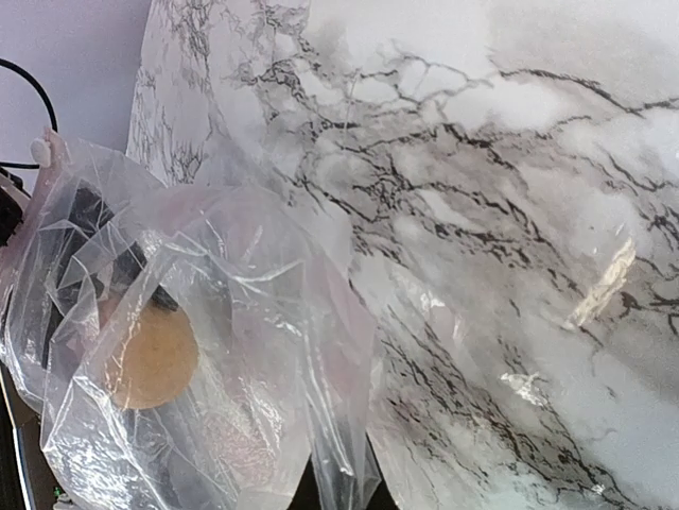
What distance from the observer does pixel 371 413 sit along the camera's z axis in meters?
0.129

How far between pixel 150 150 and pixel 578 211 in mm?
431

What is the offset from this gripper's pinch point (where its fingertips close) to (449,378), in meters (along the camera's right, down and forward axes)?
(0.034, -0.014, 0.007)

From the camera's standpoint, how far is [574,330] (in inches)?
2.80

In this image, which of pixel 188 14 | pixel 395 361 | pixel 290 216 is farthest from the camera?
pixel 188 14

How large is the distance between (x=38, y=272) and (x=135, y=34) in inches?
21.22

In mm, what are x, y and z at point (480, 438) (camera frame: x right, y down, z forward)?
(44, 55, 93)

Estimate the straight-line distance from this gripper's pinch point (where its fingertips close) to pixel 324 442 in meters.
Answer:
0.015

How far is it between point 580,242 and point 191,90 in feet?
0.922

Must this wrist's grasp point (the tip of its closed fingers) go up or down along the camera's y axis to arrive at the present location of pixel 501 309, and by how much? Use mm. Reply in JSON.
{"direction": "up", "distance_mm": 37}

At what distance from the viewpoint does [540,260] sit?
7.8 centimetres

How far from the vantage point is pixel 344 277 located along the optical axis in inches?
5.25

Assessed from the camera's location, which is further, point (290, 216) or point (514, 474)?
point (290, 216)

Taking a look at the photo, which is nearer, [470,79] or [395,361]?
[470,79]

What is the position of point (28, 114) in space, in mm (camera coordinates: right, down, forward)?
(-530, -241, 456)

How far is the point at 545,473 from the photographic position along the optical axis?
75mm

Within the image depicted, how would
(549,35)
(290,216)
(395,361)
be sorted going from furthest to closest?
(290,216) > (395,361) > (549,35)

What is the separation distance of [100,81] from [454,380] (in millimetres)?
682

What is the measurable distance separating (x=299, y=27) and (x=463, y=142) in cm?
10.0

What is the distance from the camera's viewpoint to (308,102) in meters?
0.142

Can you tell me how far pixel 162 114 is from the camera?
336mm

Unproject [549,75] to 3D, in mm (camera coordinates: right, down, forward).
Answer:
(52, -41, 69)

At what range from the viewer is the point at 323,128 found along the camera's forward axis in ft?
0.447

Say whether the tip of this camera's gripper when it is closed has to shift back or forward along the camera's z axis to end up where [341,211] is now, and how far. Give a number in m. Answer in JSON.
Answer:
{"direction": "forward", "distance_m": 0.039}

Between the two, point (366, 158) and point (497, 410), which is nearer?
point (497, 410)

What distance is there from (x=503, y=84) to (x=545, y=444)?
94 mm

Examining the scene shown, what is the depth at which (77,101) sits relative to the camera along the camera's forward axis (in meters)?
0.501
